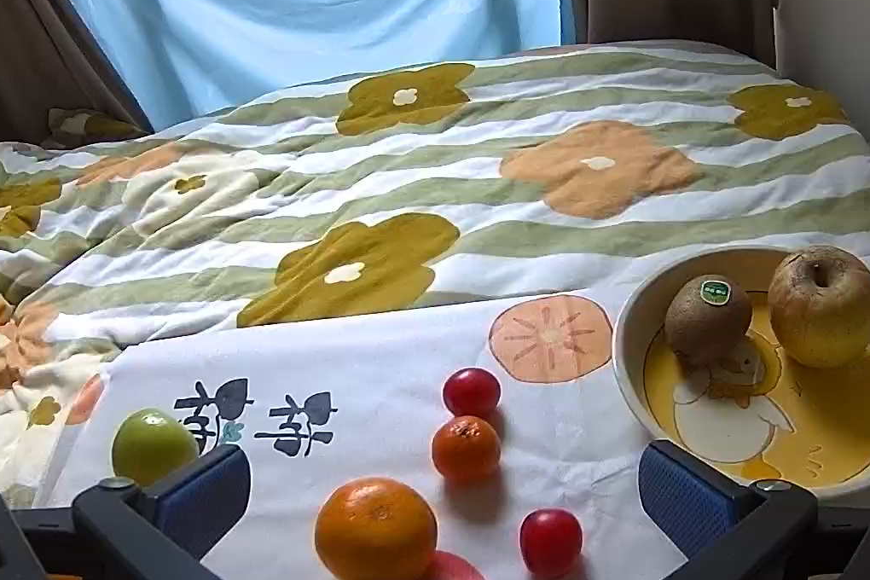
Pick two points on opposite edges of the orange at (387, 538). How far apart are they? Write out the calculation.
Real size ~ 5.7 cm
Endpoints: (317, 515), (432, 553)
Apparent size = sqrt((432 - 317)**2 + (553 - 515)**2) = 121 px
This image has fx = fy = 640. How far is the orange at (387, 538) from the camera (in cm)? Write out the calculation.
Distance = focal length * real size / apparent size = 640 * 5.7 / 121 = 30.1 cm
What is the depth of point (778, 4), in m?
1.254
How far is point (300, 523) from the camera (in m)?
0.333
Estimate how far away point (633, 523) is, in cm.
29.9
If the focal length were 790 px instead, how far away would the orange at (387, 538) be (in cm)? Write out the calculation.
Distance = focal length * real size / apparent size = 790 * 5.7 / 121 = 37.2 cm
